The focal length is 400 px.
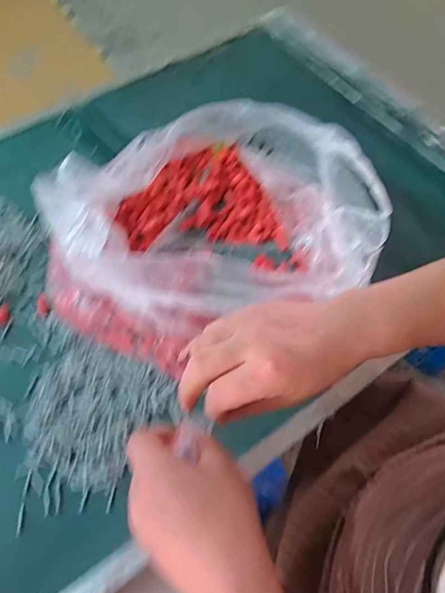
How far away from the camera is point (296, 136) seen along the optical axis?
1.668ft

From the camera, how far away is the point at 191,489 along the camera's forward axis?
0.858ft

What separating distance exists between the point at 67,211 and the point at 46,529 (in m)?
0.305

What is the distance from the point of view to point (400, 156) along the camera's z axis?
1.920 feet

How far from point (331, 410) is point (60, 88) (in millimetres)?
1789

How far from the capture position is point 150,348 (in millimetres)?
429

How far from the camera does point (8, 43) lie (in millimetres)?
1546

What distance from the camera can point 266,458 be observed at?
418mm

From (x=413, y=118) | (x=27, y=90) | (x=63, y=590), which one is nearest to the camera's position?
(x=63, y=590)

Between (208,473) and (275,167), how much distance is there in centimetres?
40.4

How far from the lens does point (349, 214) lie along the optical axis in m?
0.453

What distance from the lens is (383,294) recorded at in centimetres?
31.7

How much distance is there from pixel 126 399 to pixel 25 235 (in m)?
0.259

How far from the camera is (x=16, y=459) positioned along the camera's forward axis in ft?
1.317

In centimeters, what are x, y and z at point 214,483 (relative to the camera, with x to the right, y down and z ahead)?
(-0.5, 12.3, 26.5)

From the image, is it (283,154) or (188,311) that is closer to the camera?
(188,311)

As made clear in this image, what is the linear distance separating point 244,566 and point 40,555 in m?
0.234

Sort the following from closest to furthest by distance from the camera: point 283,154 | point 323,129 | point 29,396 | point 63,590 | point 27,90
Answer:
point 63,590, point 29,396, point 323,129, point 283,154, point 27,90

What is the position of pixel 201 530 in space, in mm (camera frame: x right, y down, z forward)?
(-13, 144, 248)

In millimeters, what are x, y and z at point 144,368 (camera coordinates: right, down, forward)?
(-84, 77, 436)

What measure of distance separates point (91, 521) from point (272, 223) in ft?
1.265

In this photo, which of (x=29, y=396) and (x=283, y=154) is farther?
(x=283, y=154)

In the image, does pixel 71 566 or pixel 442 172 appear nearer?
pixel 71 566
